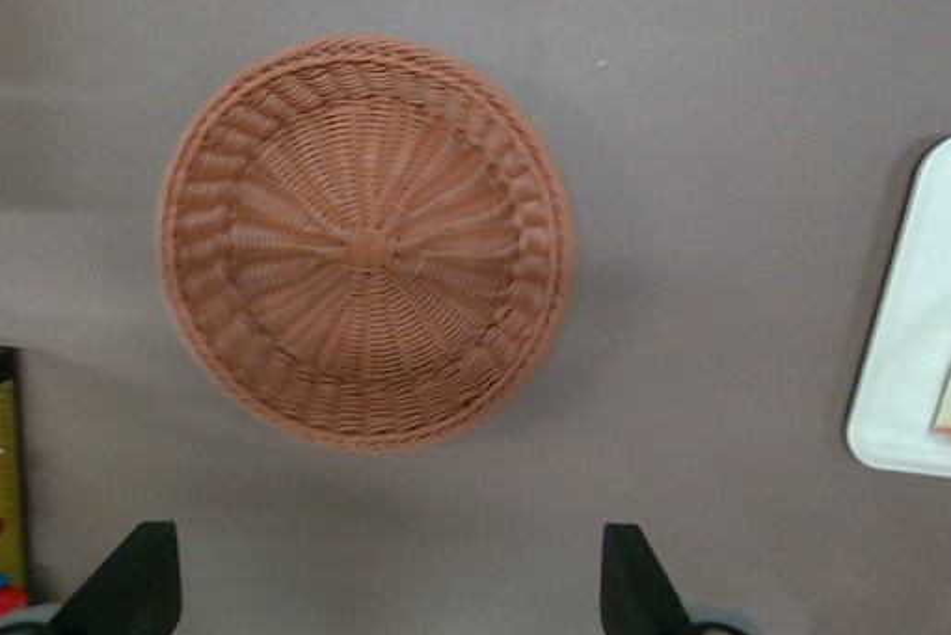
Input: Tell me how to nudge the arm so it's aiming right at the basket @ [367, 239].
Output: 0.047 m to the left, 0.037 m up
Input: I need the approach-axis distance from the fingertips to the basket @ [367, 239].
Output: about 0.389 m
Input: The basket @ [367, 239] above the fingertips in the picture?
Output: yes
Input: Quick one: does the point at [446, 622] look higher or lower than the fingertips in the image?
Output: lower
